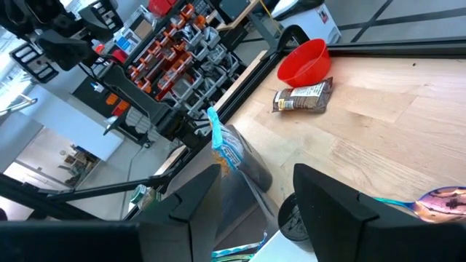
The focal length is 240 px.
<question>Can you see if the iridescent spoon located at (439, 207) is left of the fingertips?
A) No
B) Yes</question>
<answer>A</answer>
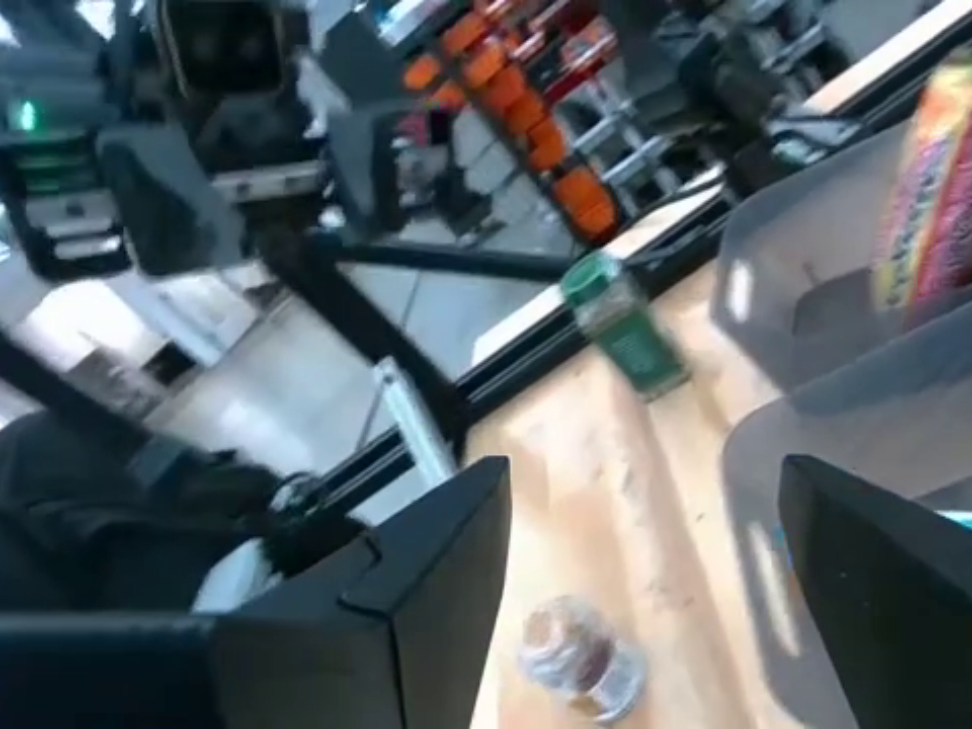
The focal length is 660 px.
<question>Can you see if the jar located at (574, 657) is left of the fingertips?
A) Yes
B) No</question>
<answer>A</answer>
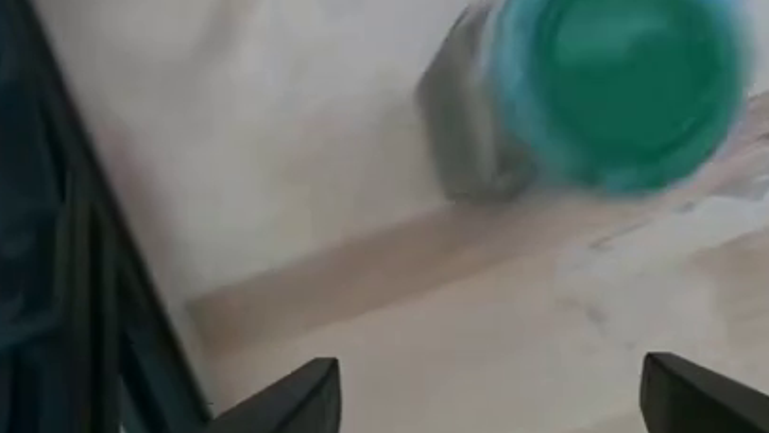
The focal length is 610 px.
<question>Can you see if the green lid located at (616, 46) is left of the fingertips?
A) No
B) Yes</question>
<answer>A</answer>
